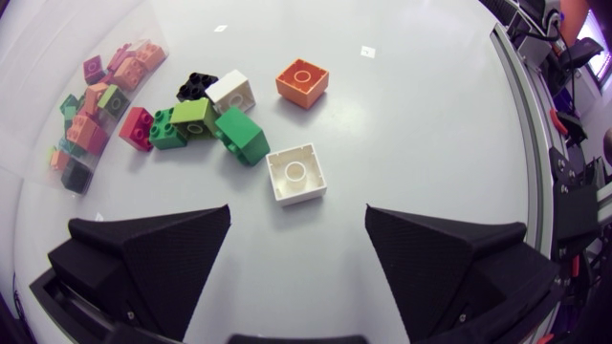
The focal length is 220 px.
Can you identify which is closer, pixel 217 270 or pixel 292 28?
pixel 217 270

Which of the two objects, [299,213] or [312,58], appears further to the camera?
[312,58]

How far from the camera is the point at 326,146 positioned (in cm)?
16.5

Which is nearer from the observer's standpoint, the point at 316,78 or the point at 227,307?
the point at 227,307

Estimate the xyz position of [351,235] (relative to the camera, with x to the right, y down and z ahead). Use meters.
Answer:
(0.037, 0.054, 0.137)

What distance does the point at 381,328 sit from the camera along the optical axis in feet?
0.349

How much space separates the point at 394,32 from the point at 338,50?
0.093 metres

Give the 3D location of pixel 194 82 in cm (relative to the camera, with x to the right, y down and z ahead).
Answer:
(-9.6, -6.9, 18.0)

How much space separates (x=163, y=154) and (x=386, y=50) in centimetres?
25.5

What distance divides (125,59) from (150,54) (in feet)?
0.131

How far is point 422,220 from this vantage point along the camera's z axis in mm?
64

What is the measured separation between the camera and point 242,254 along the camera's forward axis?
0.443 ft

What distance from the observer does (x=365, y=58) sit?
20.3cm

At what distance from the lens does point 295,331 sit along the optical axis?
111mm

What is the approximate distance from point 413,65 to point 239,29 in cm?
21.7

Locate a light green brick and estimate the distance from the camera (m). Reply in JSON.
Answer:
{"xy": [182, 124], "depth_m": 0.158}

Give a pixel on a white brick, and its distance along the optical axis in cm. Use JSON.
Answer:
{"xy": [294, 174], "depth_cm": 14.3}

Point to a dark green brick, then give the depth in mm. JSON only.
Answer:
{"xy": [242, 136], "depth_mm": 136}

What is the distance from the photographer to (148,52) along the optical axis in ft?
0.648

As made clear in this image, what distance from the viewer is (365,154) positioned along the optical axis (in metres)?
0.160

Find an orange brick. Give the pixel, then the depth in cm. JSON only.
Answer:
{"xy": [301, 81], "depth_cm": 16.4}
